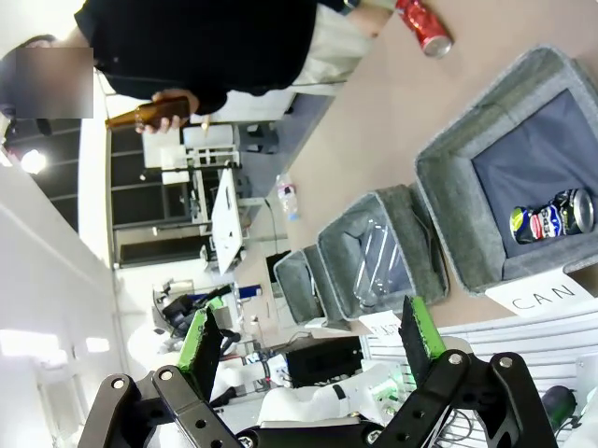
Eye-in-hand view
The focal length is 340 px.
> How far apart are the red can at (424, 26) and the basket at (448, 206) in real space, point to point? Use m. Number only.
0.30
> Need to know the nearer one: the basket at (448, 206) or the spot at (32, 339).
basket at (448, 206)
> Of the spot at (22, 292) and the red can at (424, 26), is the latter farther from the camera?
No
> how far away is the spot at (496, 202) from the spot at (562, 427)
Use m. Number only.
0.41
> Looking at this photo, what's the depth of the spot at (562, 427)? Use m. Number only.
0.38
